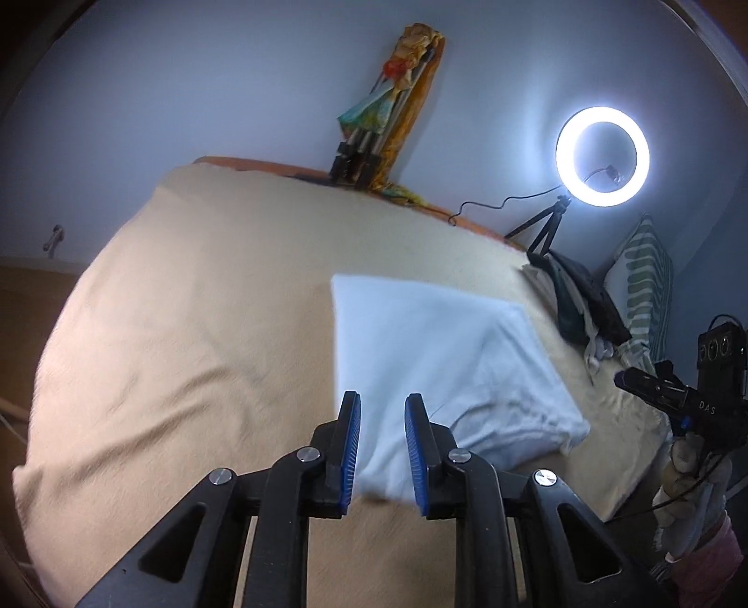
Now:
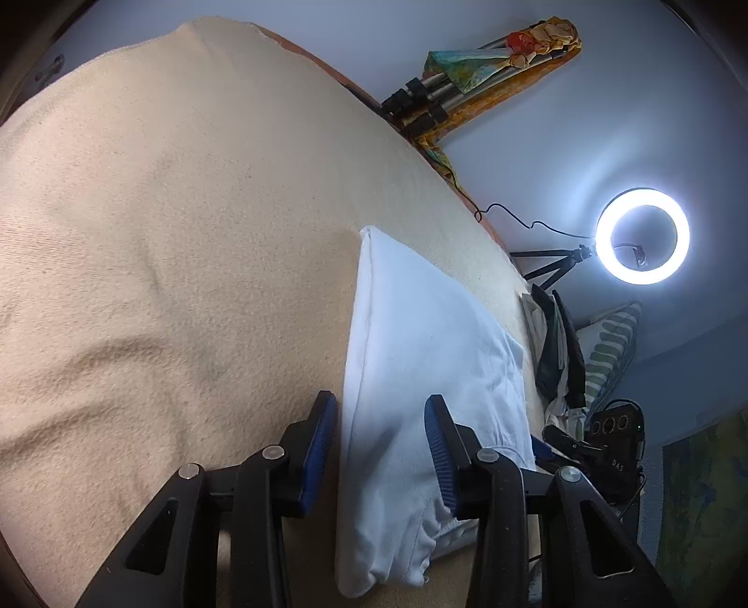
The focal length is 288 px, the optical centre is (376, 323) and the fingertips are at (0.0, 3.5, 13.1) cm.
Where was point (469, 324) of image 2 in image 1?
[450, 315]
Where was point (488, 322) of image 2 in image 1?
[474, 305]
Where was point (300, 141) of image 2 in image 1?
[274, 237]
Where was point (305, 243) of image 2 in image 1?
[294, 300]
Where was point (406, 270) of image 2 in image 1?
[370, 297]
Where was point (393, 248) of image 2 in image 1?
[355, 285]
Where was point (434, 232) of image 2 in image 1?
[401, 254]
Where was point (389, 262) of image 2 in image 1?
[352, 298]
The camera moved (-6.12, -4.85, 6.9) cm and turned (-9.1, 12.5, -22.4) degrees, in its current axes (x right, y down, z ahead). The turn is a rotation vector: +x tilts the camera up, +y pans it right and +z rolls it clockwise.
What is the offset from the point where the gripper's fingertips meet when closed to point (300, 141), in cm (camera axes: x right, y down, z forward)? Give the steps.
In image 1: (274, 237)
Lens distortion: too large to triangulate
Estimated depth ≈ 17.0 cm
Right of the camera ≈ -5.4 cm
Down from the camera ≈ -13.0 cm
From the fingertips = (right, down, depth) - fingertips = (-5.4, -13.0, 17.0) - (0.0, 3.5, 13.1) = (-5.4, -16.5, 3.9) cm
If I closed now, would that point be between the fingertips? no
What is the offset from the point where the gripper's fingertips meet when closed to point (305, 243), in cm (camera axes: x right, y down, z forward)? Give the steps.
In image 1: (294, 300)
Lens distortion: small
With the camera's turn undone = (294, 300) rotated by (9.1, -12.5, 22.4) degrees = (245, 203)
Shift in x = 245 - 305 = -60 px
Pixels from centre = 245 - 376 = -131 px
Depth = (focal length * move right - pixels from centre * move ahead) / shift = (288 * (-6.12) - (-131) * 6.9) / (-60) = (-1762.56 - (-903.9)) / (-60) = -858.66 / (-60) = 14.3 cm
Right of the camera ≈ -3.7 cm
Down from the camera ≈ -4.2 cm
From the fingertips = (right, down, depth) - fingertips = (-3.7, -4.2, 14.3) - (0.0, 3.5, 13.1) = (-3.7, -7.7, 1.2) cm
If I closed now, would that point be between the fingertips? no
